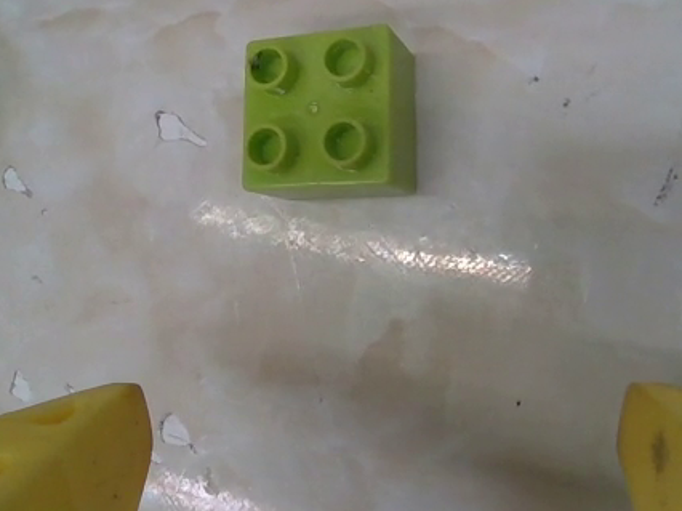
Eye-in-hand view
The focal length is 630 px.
### Left or right of the gripper: the square lime lego?
a. left
b. right
a. left

### gripper pushed 1 inch where it points... still short of the square lime lego?
a. No
b. Yes
b. Yes

### In the wrist cam view, is the square lime lego up or down from where the gripper points, and by how much?
a. 1.2 inches down
b. 1.2 inches up
b. 1.2 inches up

